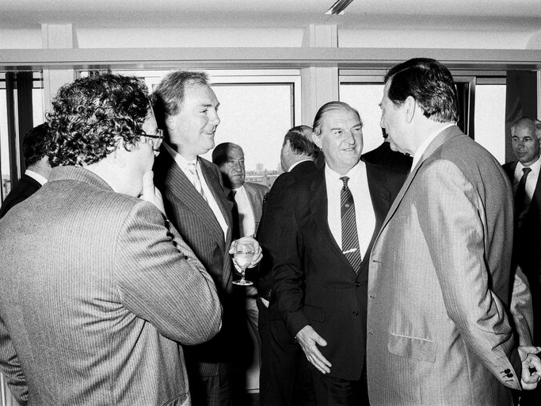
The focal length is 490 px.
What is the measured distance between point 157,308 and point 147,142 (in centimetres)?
46

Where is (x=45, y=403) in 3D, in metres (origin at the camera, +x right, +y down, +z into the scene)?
(-0.55, 0.49, 1.22)

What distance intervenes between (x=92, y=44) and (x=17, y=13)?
89 centimetres

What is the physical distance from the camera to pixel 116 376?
1183 mm

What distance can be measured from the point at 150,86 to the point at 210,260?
3.49 metres

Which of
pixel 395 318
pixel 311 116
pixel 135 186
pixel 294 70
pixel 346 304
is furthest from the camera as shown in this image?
pixel 294 70

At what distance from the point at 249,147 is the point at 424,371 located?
4865mm

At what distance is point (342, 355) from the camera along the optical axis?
224 centimetres

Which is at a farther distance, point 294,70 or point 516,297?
point 294,70

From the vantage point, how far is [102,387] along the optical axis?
118cm

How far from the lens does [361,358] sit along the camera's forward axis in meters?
2.22

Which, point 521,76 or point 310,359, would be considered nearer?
point 310,359

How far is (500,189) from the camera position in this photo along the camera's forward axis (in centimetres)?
158

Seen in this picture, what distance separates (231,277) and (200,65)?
2876mm

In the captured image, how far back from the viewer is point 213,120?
87.3 inches

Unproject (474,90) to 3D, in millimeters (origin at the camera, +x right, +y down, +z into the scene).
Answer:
(2563, -1406, 6103)

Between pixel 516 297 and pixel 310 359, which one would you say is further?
pixel 310 359

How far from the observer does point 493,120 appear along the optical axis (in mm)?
6308

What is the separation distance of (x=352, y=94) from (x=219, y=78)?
1.66m

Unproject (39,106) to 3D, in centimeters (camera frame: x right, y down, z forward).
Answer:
(-265, -110, 567)

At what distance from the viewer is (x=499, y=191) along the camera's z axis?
157cm

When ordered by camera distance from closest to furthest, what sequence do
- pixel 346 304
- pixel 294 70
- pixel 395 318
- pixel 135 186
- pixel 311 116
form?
pixel 135 186
pixel 395 318
pixel 346 304
pixel 311 116
pixel 294 70

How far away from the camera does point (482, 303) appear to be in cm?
141
